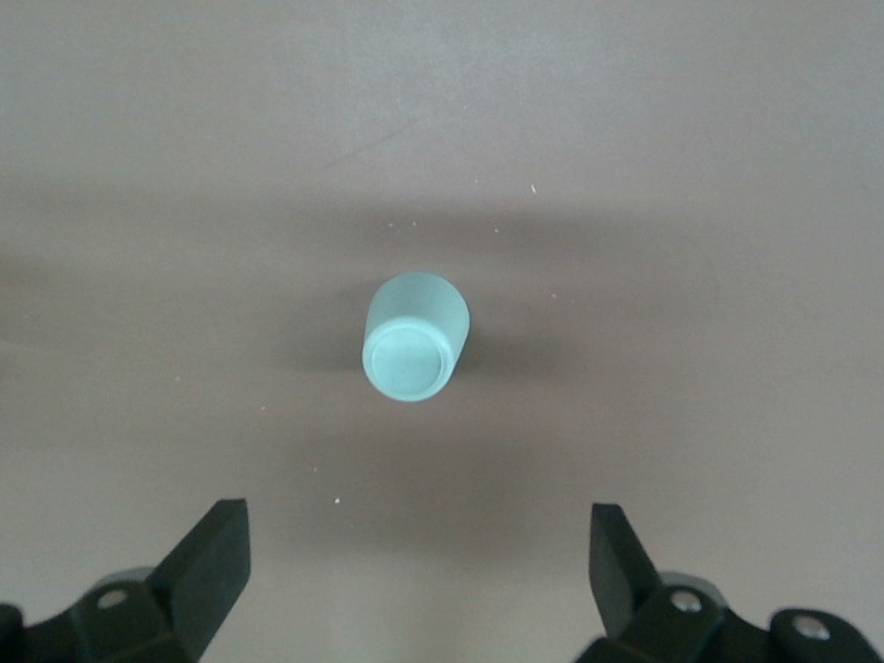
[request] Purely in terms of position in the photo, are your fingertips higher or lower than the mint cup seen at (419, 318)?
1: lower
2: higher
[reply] 1
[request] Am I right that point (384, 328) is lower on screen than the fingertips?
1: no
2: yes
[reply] 1
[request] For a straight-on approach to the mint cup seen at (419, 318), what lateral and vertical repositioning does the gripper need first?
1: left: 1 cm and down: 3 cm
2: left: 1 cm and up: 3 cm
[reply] 2
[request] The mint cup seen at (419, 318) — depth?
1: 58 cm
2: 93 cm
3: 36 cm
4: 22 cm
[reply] 3
